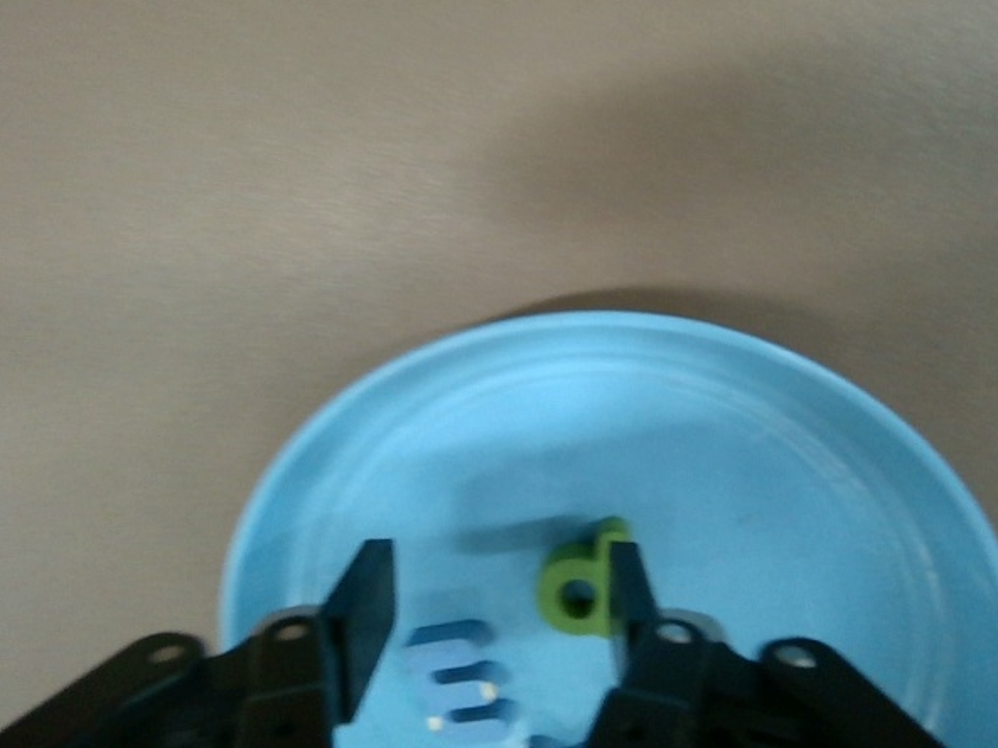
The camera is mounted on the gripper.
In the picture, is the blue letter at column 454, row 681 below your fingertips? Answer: yes
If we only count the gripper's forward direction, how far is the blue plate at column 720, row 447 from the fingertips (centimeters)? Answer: about 0.6cm
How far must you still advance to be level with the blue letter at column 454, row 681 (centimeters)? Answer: about 1.9cm
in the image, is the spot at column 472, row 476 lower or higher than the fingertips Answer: higher
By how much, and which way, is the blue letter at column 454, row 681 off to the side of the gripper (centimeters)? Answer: left 1.4cm
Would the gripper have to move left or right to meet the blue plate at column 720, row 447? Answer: right
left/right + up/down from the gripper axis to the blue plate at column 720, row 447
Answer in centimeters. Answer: right 5.7cm, then up 3.7cm
